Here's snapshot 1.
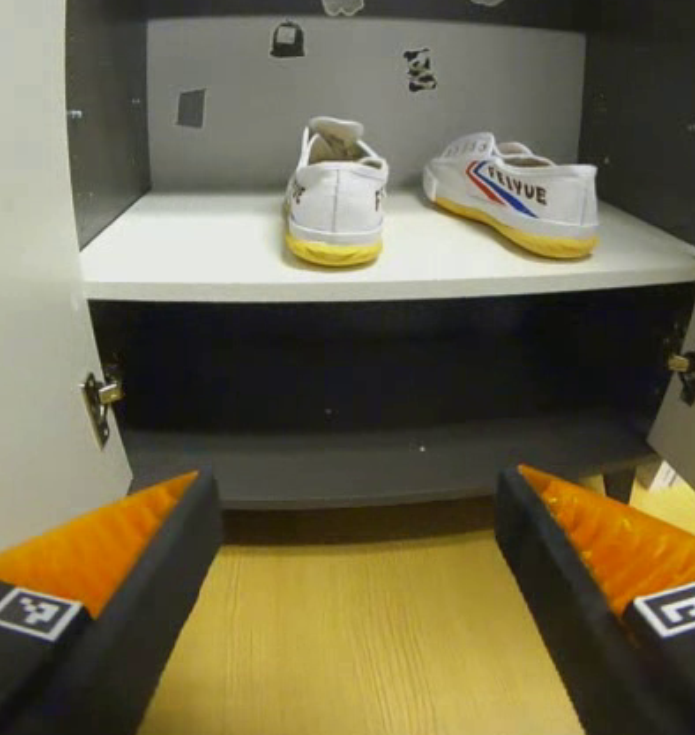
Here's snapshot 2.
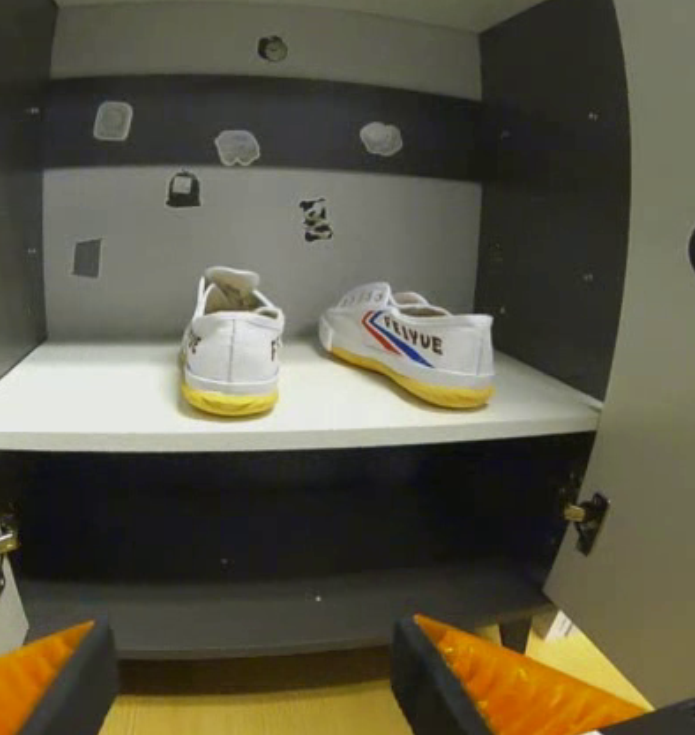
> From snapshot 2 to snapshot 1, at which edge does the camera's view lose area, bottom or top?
Top
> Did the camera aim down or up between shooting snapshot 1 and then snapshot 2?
Up
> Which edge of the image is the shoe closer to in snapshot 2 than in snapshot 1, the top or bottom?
Bottom
